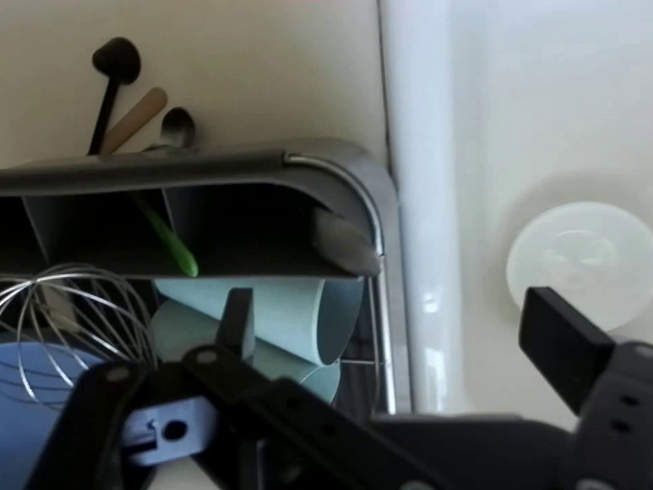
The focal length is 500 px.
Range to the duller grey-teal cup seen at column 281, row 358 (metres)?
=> 0.320 metres
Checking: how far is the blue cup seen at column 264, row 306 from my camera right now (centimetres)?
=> 29.1 centimetres
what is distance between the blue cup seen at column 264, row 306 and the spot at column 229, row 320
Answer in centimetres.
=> 16.0 centimetres
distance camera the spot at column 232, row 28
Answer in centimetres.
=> 37.4 centimetres
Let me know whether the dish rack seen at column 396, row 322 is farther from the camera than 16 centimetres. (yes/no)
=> yes
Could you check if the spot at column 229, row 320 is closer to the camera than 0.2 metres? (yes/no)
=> yes
